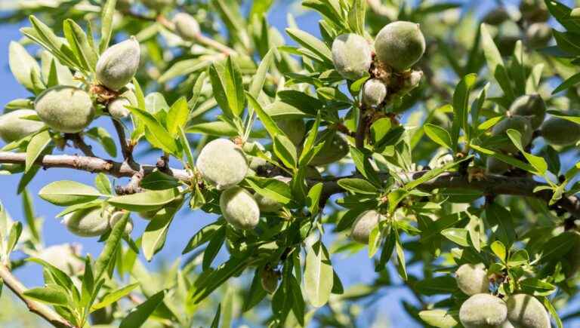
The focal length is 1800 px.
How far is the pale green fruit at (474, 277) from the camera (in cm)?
123.7
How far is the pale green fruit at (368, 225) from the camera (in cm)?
122.6
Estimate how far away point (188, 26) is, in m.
1.542
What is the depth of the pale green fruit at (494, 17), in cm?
161.3
